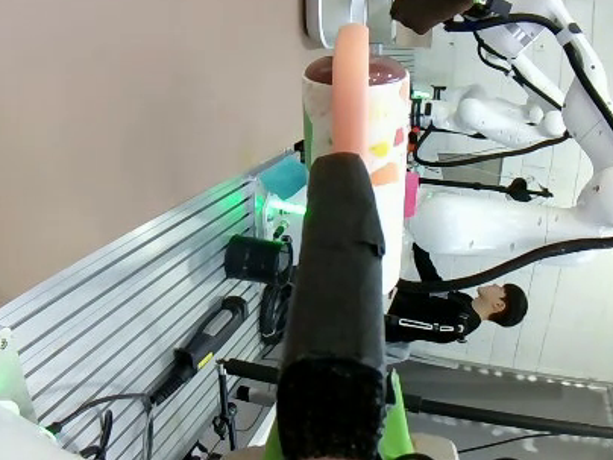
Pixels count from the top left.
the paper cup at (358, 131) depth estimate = 18 cm
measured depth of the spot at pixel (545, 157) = 374 cm
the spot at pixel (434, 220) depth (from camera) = 92 cm
